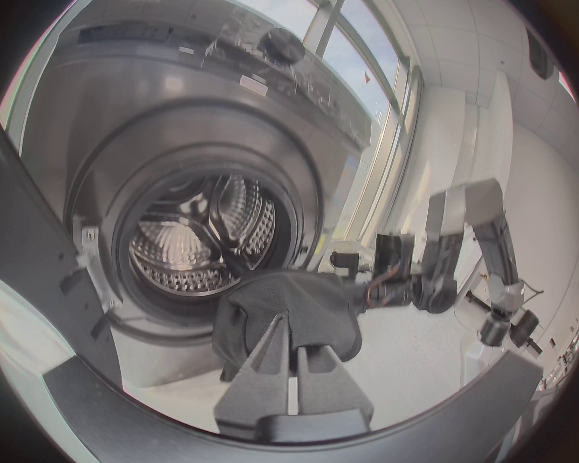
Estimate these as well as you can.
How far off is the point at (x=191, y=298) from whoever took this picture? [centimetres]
Roughly 29.9 cm.

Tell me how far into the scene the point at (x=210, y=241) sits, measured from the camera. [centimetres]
It's roughly 52.1 cm from the lens.

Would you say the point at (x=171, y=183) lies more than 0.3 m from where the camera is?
no

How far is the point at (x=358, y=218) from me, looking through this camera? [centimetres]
Roughly 189.8 cm from the viewpoint.

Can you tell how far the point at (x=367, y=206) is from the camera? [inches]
The depth is 72.3 in.

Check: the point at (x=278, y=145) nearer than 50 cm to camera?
yes

